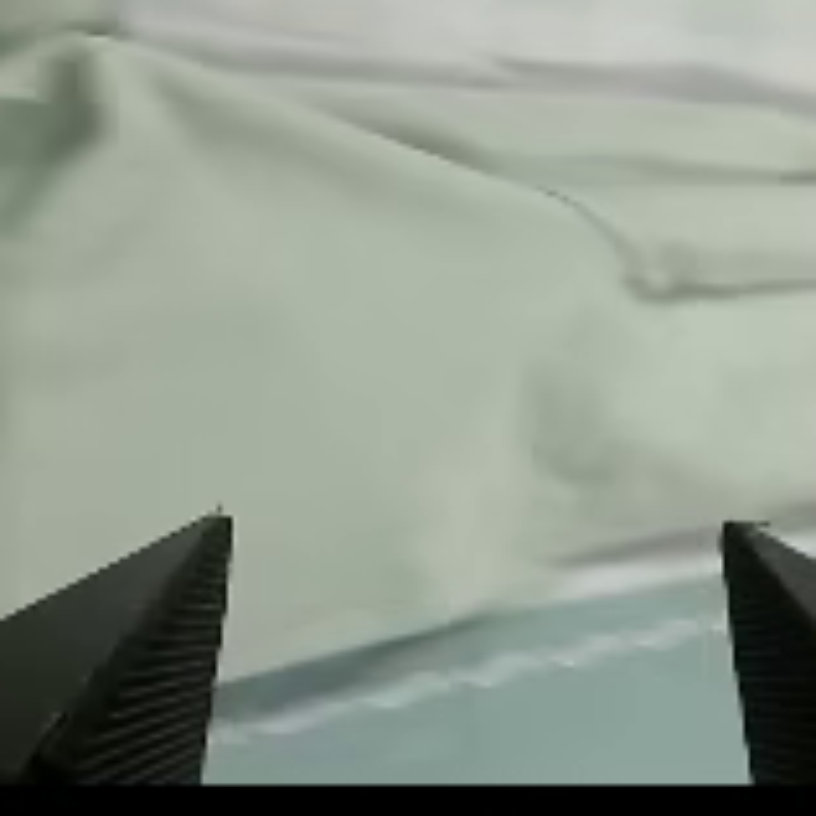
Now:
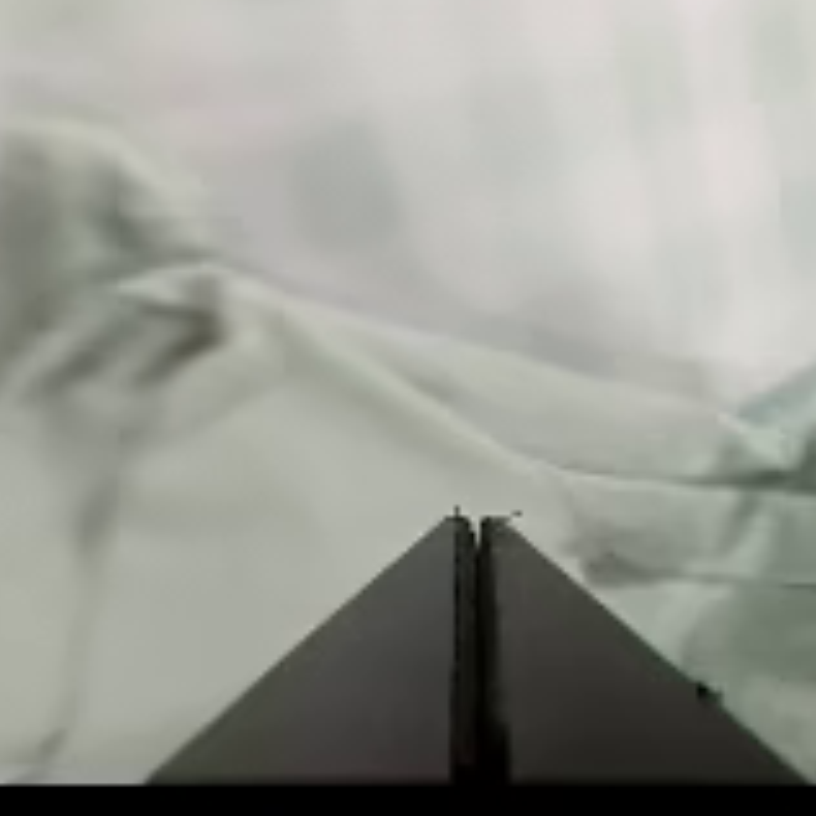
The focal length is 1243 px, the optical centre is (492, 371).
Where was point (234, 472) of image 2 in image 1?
[713, 412]
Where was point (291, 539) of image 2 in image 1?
[738, 491]
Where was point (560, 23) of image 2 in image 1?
out of view
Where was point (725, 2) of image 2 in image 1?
out of view
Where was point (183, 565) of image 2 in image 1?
[657, 481]
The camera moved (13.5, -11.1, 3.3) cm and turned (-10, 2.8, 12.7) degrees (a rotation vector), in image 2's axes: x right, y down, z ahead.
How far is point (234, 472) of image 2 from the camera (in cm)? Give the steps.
In image 1: (713, 412)
Lens distortion: small
Without the rotation = (713, 412) rotated by (10, -2.8, -12.7) degrees = (633, 153)
Shift in x = 633 - 234 = 399 px
Pixels from centre = 633 - 492 = 141 px
Depth = (focal length * move right - pixels from centre * move ahead) / shift = (1243 * 13.5 - 141 * 3.3) / 399 = (16780.5 - 465.3) / 399 = 16315.2 / 399 = 40.9 cm
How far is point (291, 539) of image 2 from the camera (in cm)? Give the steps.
In image 1: (738, 491)
Lens distortion: small
Without the rotation = (738, 491) rotated by (10, -2.8, -12.7) degrees = (672, 225)
Shift in x = 672 - 291 = 381 px
Pixels from centre = 672 - 492 = 180 px
Depth = (focal length * move right - pixels from centre * move ahead) / shift = (1243 * 13.5 - 180 * 3.3) / 381 = (16780.5 - 594) / 381 = 16186.5 / 381 = 42.5 cm
